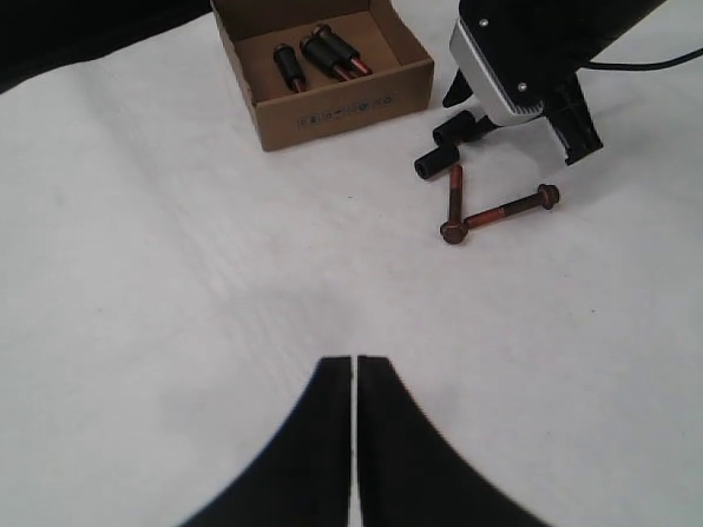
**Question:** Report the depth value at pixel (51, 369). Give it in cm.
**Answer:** 38.4 cm

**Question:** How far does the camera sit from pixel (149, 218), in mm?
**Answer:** 442 mm

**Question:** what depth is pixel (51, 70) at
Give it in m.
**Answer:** 0.552 m

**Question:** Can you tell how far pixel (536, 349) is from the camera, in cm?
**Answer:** 38.5 cm

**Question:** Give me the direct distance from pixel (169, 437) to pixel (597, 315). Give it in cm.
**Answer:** 28.8 cm

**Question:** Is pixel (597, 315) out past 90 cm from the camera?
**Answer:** no

